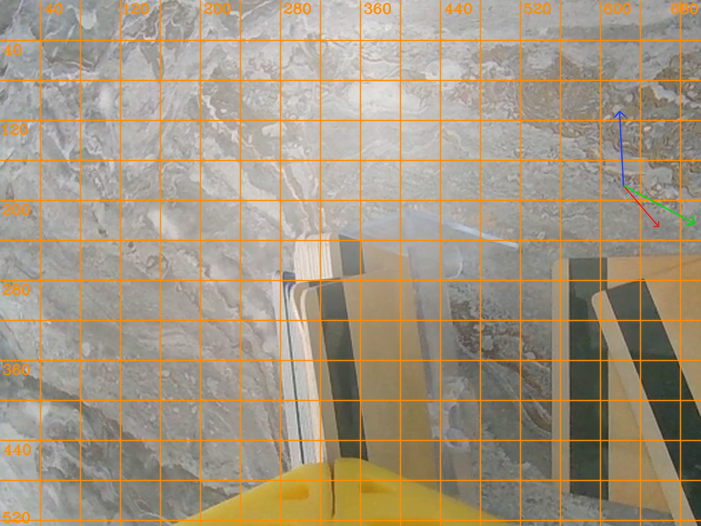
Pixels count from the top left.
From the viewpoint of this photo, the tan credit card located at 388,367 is 12 cm away.
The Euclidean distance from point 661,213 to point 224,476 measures 24 cm.
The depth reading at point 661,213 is 19 cm.
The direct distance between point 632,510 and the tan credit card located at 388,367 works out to 13 cm.
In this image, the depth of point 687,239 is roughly 18 cm.
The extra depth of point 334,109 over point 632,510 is 8 cm.
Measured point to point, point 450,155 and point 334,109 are 7 cm apart.
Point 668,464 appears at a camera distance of 18 cm.
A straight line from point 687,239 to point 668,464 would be 7 cm long.
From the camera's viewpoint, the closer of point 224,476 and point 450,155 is point 450,155.
